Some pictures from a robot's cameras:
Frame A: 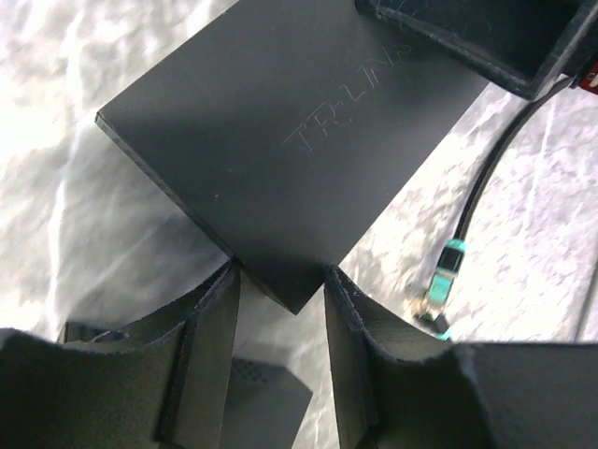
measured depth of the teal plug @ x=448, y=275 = 202 millimetres.
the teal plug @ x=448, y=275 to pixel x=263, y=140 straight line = 132 millimetres.
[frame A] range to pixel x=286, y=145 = 136 millimetres.
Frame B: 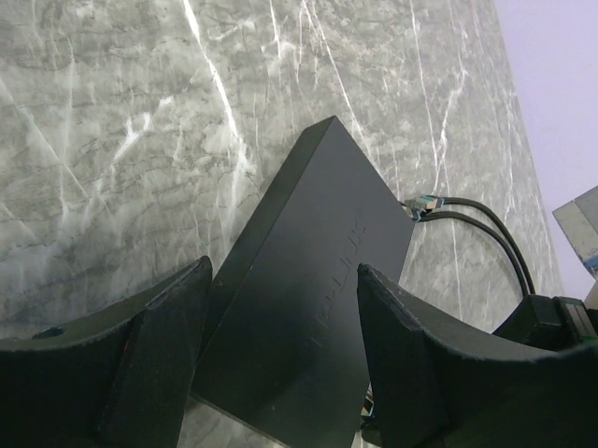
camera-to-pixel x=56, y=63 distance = 135 millimetres.
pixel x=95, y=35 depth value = 147 millimetres.
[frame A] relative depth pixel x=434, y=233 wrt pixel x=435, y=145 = 50 millimetres.
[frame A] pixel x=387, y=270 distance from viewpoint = 206 millimetres.
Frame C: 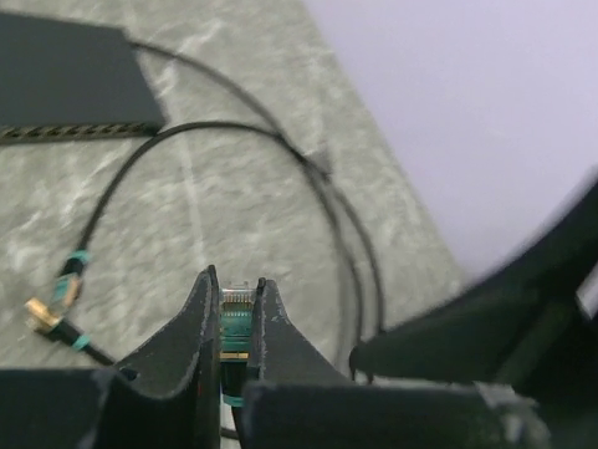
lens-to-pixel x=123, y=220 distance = 363 millimetres.
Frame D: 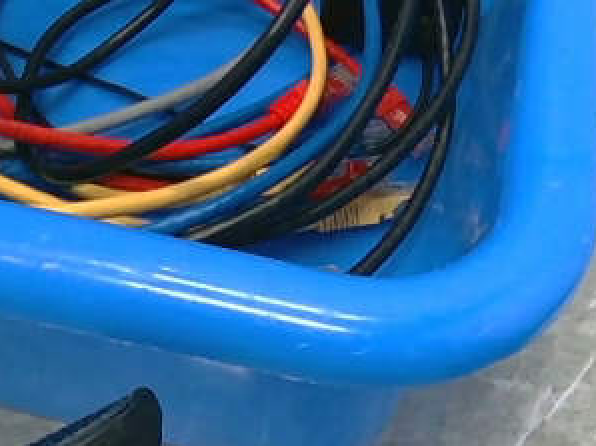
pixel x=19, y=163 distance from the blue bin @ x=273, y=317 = 194 millimetres.
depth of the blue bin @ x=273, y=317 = 120 millimetres.
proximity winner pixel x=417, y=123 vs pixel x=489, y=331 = Pixel x=489, y=331.
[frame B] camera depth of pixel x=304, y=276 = 172 millimetres.
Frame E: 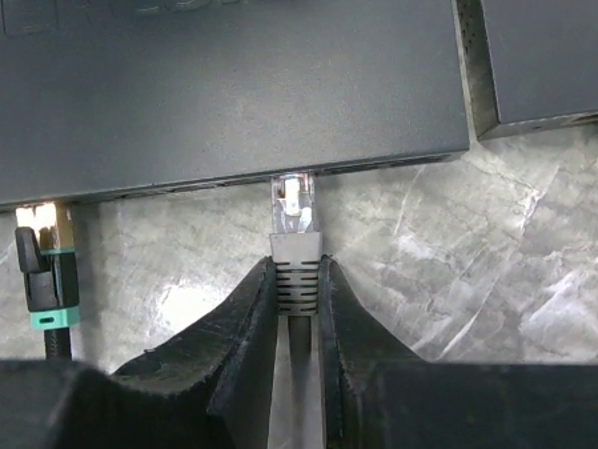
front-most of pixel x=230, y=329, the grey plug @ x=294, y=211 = Pixel x=230, y=329.
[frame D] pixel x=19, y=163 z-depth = 288 millimetres.
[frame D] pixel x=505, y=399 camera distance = 249 millimetres.
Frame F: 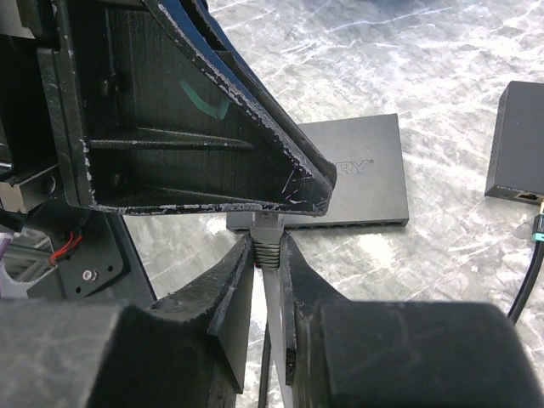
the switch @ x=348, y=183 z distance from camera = 291 millimetres.
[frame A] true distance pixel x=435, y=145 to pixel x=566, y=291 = 256 millimetres.
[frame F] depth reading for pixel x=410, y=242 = 287 millimetres.
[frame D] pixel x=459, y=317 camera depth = 120 millimetres.
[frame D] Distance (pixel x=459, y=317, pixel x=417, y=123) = 167 millimetres.
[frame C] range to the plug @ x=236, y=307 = 114 millimetres.
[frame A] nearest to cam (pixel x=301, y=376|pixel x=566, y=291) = Pixel x=301, y=376.
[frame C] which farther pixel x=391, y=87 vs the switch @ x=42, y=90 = Pixel x=391, y=87.
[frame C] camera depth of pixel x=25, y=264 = 296 millimetres.
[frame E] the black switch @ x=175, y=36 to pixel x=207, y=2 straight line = 12 millimetres.
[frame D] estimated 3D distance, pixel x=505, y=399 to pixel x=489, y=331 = 141 millimetres.
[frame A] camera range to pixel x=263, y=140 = 131 millimetres.
